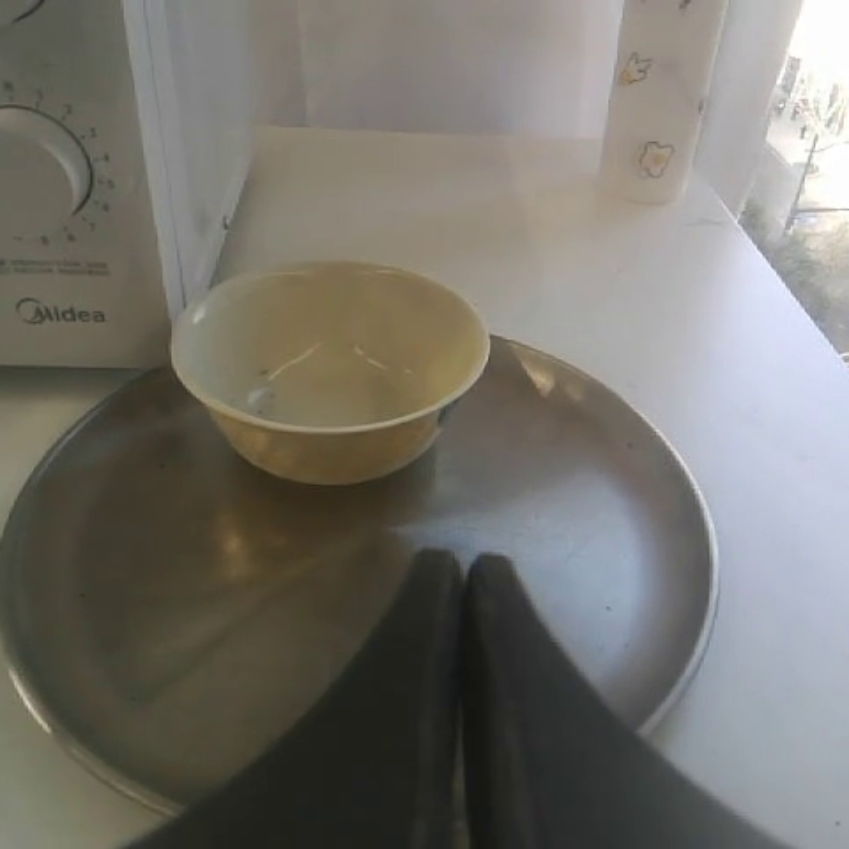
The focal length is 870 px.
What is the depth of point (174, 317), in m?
0.402
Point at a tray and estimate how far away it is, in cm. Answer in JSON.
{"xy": [167, 604], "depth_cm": 31.7}
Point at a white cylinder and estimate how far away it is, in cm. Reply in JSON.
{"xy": [664, 98], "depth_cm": 60.8}
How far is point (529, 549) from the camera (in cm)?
35.3
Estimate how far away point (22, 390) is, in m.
0.419
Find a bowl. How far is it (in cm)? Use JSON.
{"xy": [328, 370], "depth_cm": 42.1}
